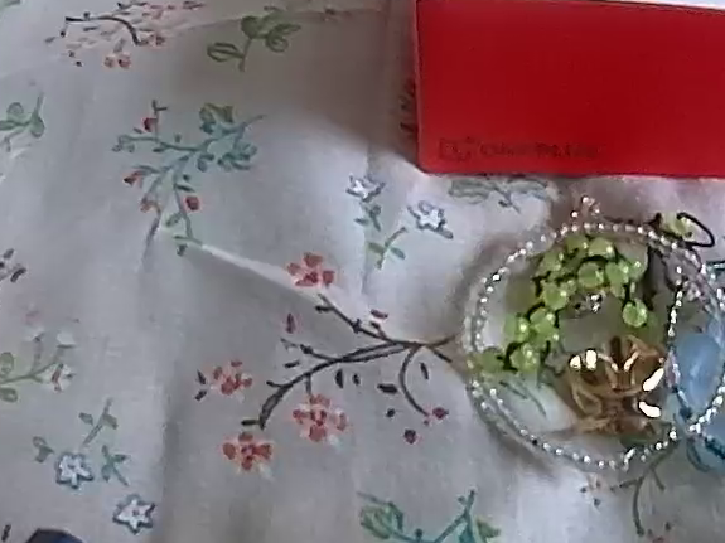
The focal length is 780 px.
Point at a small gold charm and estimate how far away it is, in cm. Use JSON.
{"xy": [609, 383], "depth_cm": 17.5}
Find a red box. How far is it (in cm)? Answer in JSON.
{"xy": [540, 64], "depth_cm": 17.3}
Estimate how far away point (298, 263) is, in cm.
19.1
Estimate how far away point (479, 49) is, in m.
0.17
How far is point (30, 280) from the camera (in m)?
0.20
